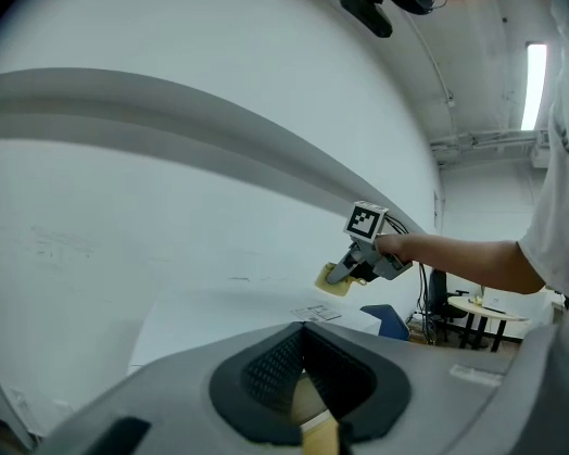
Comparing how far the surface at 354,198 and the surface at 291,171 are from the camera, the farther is the surface at 354,198.
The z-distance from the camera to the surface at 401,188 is 102 centimeters.
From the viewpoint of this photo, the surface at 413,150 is 129 centimeters away.
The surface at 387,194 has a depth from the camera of 88 centimeters.
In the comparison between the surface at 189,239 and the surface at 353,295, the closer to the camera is the surface at 189,239.
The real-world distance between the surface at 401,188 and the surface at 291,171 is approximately 87 centimeters.
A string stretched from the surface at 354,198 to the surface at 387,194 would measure 20 centimeters.
